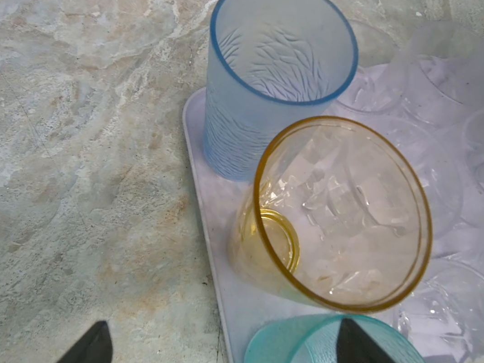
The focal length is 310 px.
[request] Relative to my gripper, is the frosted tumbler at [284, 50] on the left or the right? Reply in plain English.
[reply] The side of the gripper that the frosted tumbler at [284, 50] is on is the right.
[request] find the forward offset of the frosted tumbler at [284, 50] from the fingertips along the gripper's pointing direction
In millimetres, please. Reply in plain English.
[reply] Measured along the approach axis, the fingertips are short of the frosted tumbler at [284, 50] by 163 millimeters.
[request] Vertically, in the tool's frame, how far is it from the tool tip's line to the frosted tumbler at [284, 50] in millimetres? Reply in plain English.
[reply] According to the wrist camera, the frosted tumbler at [284, 50] sits relative to the claw's center line at 53 millimeters up.
